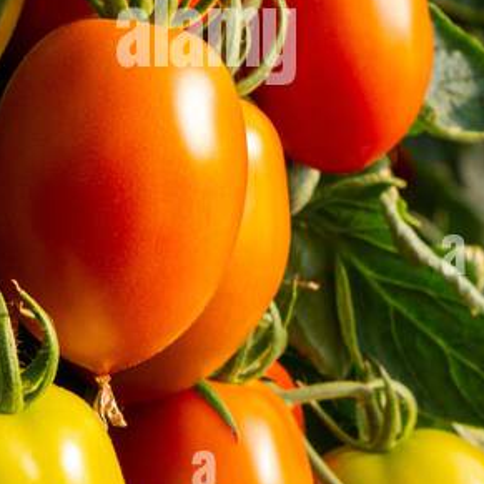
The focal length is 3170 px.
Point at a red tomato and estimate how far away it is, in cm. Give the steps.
Position in the image: (115, 187)
Endpoints: (107, 371), (130, 24)
Apparent span = √((130 − 107)² + (371 − 24)²) = 348 px
Actual span ≈ 6.6 cm
Depth = focal length × actual span ÷ apparent span = 3170 × 6.6 ÷ 348 = 60.1 cm
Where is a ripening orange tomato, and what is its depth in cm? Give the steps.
Position in the image: (237, 278)
Endpoints: (162, 396), (275, 130)
Apparent span = √((275 − 162)² + (396 − 130)²) = 289 px
Actual span ≈ 5.9 cm
Depth = focal length × actual span ÷ apparent span = 3170 × 5.9 ÷ 289 = 64.7 cm
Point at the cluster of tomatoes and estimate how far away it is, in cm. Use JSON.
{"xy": [92, 223], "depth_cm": 59.3}
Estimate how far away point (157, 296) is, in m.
0.603
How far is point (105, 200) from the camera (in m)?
0.592
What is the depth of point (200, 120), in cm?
60.4
